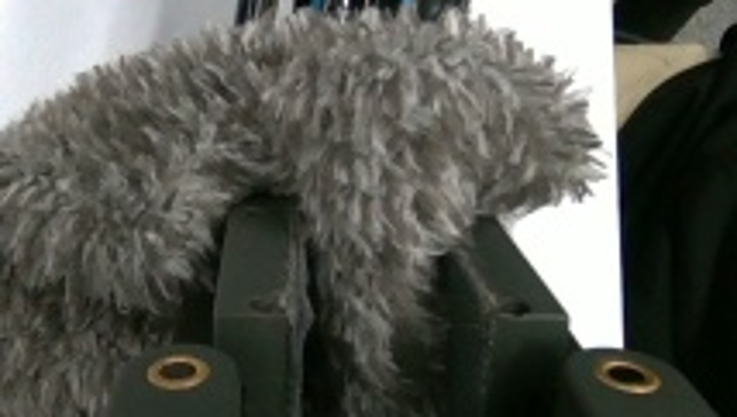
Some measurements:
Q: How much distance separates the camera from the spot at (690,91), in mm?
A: 368 mm
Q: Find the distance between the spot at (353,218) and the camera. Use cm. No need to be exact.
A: 9 cm
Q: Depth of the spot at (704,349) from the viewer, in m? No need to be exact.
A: 0.29 m
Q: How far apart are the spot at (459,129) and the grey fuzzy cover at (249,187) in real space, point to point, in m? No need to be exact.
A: 0.03 m
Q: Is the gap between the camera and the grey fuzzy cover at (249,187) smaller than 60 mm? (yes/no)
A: no
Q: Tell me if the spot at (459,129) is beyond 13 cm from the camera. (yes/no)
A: no
